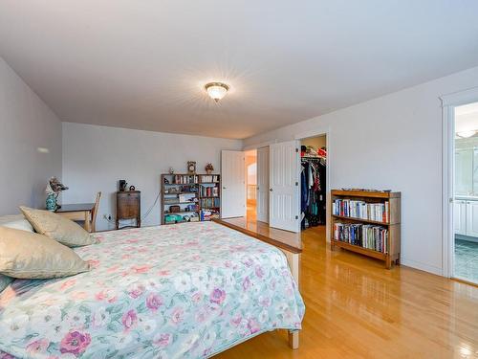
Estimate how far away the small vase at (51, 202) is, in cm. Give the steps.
Opposite edges: (53, 193), (52, 211)
Actual size ≈ 23.8 cm
Apparent size = √((53 − 52)² + (211 − 193)²) = 18 px
Focal length ≈ 230 px
Depth = focal length × actual size / apparent size = 230 × 23.8 / 18 = 304.1 cm
